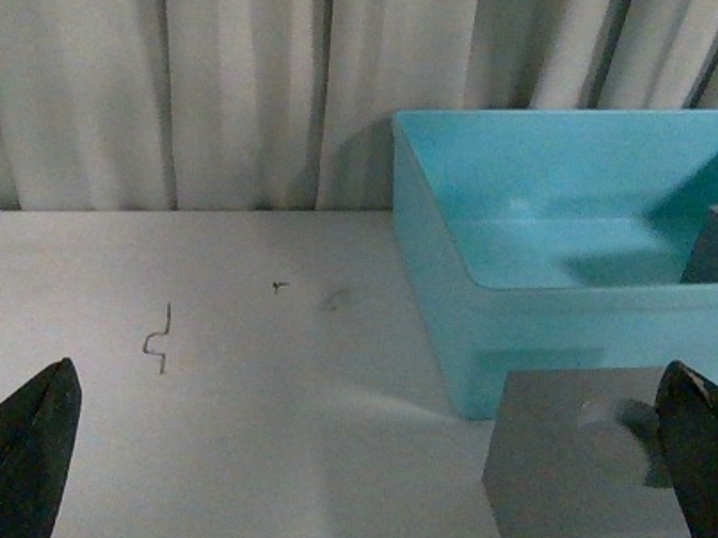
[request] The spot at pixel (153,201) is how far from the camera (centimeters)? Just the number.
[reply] 59.8
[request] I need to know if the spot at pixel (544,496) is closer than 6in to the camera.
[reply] No.
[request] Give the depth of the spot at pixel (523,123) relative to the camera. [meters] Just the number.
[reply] 0.571
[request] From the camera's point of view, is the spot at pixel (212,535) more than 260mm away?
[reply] Yes.
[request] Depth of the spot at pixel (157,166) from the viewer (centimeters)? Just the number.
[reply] 57.4
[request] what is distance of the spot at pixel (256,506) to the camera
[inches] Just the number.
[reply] 14.7
